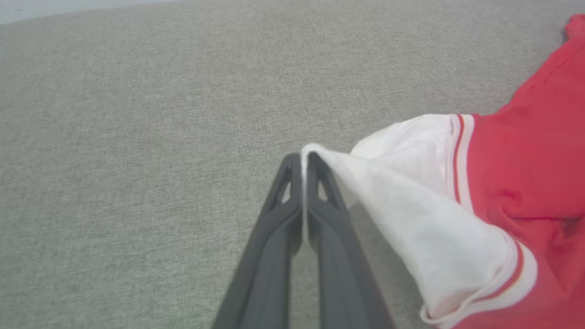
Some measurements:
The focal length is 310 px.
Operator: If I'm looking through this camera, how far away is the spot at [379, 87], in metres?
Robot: Roughly 0.236m from the viewpoint.
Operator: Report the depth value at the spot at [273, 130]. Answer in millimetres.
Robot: Maybe 214mm.
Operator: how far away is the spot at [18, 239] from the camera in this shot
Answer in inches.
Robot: That's 7.0in.
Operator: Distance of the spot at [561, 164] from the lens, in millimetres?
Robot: It's 168mm away.
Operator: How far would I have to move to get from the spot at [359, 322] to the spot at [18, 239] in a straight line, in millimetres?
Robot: Estimated: 204mm.
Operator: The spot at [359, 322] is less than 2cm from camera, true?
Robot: no
